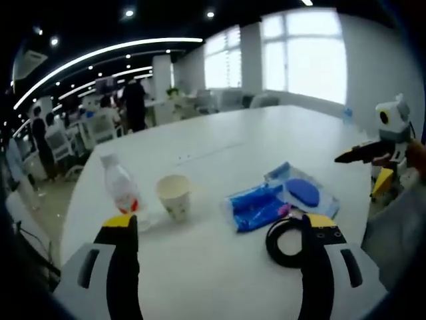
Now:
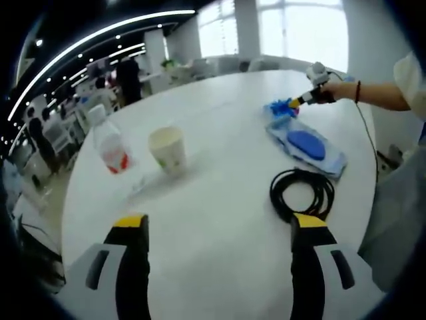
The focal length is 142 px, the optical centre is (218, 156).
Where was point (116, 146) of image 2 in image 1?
[127, 192]
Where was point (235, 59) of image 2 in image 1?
[238, 93]
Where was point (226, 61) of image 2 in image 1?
[229, 94]
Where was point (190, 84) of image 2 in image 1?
[195, 118]
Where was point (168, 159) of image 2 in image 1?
[176, 207]
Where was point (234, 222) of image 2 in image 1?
[234, 265]
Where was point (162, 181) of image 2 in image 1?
[168, 224]
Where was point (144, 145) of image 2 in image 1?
[148, 182]
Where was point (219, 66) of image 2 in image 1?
[222, 99]
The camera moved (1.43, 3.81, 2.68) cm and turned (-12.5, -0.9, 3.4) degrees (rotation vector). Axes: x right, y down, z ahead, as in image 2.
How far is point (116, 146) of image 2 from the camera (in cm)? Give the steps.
In image 1: (127, 192)
Lens distortion: too large to triangulate
Estimated depth ≈ 17.6 cm
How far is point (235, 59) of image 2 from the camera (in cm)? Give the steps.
In image 1: (238, 93)
Lens distortion: too large to triangulate
Estimated depth ≈ 216.8 cm
